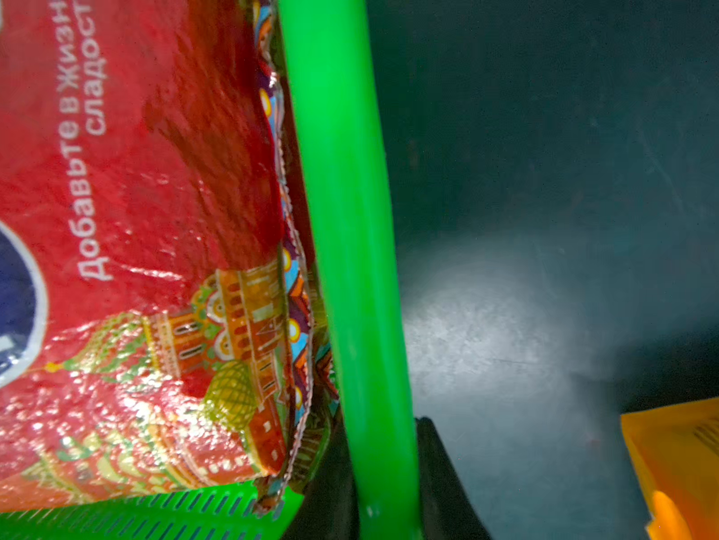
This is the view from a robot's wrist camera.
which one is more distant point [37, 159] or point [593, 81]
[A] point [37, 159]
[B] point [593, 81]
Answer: B
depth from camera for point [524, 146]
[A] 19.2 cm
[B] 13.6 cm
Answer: B
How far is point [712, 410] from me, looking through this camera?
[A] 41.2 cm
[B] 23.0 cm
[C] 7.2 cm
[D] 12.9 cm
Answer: D
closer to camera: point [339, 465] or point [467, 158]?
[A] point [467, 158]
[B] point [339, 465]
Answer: B
